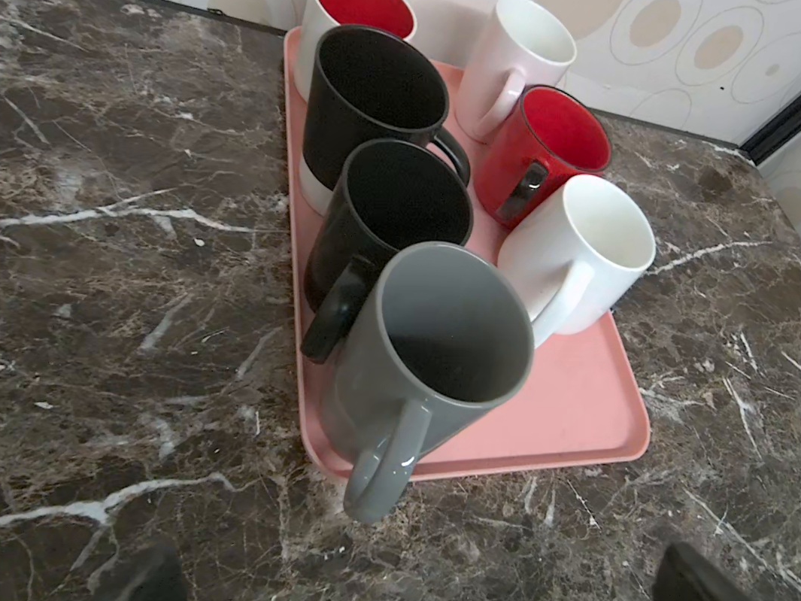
Were the dark grey mug at pixel 405,383 swapped with the white mug at pixel 575,255, would the dark grey mug at pixel 405,383 move toward the left side of the frame?
a: yes b: no

b

Someone says the dark grey mug at pixel 405,383 is farther from the camera than the red mug at pixel 555,123. Are they right?
a: yes b: no

b

To crop away whatever lies beyond the white mug at pixel 575,255, on the side opposite the dark grey mug at pixel 405,383, which edge of the image would you trim, left or right?
a: right b: left

a

If a curtain were drawn across the photo starting from the right edge, would the pink tray at pixel 575,421 be hidden before the centre is?
a: yes b: no

a

If the handle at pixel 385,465 drifted to the left in the image, would it gain clearance from the red mug at pixel 555,123?
a: no b: yes

b

An arrow drawn on the photo from the handle to the red mug at pixel 555,123 points which way horizontally, left or right?
a: left b: right

b

